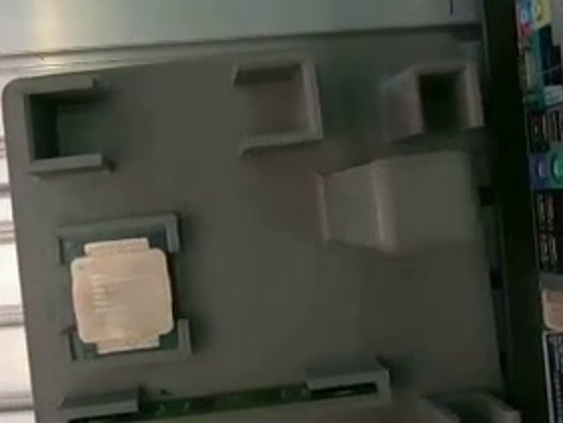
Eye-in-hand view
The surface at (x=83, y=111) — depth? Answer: 35.9 cm
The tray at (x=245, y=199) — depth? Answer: 36.9 cm
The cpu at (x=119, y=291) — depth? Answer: 34.8 cm
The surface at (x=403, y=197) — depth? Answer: 23.7 cm
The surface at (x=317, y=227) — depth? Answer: 37.3 cm
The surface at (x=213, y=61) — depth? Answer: 36.5 cm
